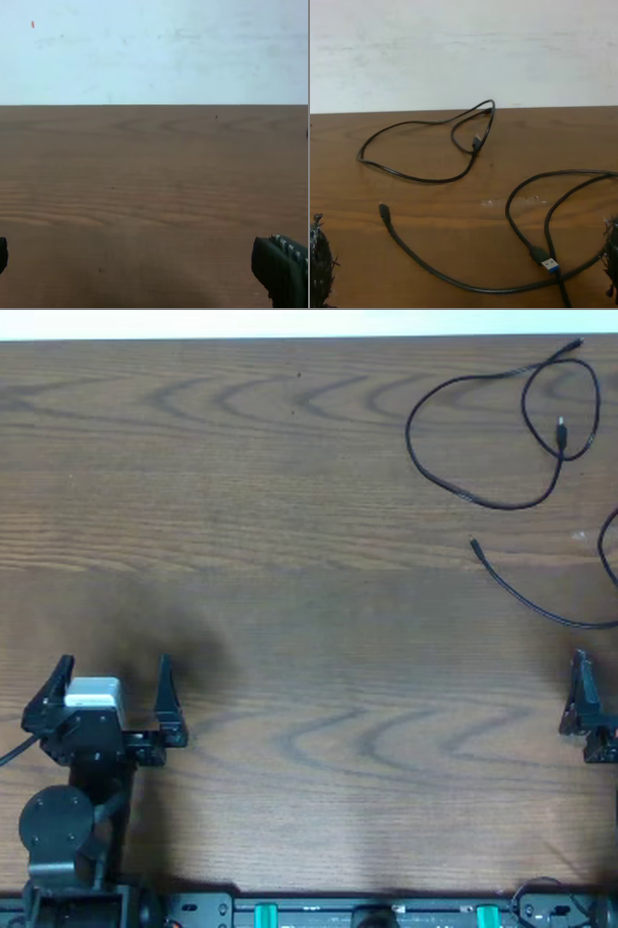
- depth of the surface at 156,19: 53 cm.
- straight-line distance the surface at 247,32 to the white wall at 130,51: 23 cm.
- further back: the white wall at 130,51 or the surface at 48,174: The white wall at 130,51.
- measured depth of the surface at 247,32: 55 cm.
